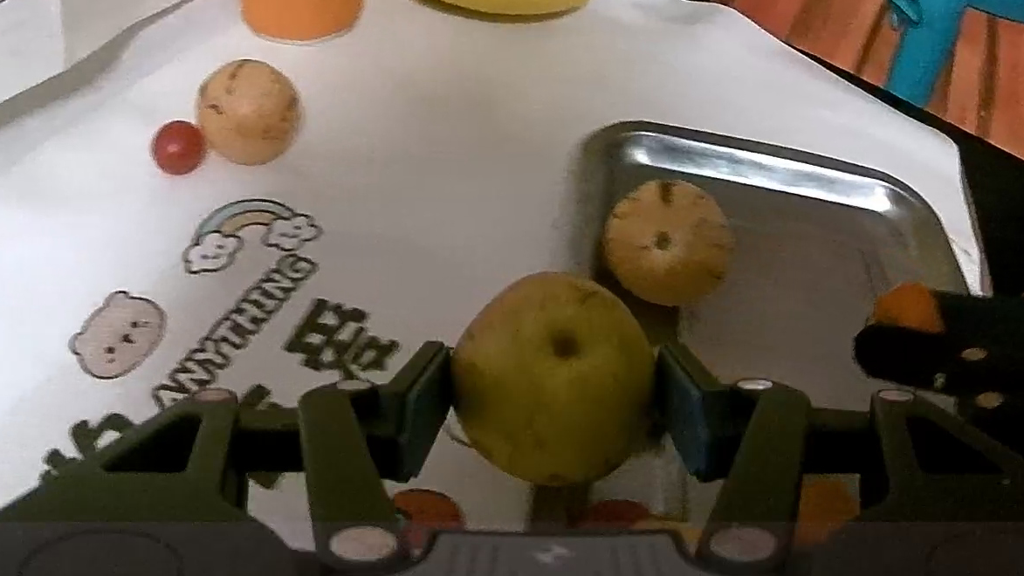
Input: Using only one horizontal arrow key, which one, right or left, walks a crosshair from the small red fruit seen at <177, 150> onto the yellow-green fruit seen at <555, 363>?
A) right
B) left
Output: A
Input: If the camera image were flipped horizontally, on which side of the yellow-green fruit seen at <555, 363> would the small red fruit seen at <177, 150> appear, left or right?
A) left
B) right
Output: B
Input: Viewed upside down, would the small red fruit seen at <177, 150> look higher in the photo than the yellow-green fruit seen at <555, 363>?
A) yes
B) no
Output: B
